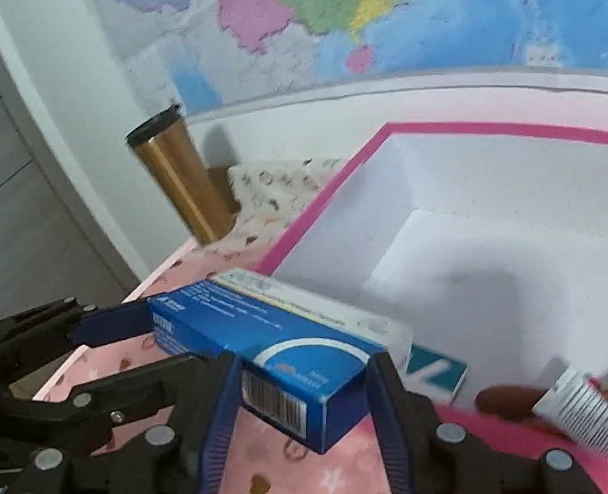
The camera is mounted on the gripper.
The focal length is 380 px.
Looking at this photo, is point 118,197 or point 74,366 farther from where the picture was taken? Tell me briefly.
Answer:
Looks like point 118,197.
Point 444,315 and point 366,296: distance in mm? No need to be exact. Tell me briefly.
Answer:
76mm or so.
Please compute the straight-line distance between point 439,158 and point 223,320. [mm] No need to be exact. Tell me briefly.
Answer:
270mm
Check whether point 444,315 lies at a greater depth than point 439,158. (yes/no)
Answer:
no
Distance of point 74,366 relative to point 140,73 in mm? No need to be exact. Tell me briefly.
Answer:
Around 514mm.
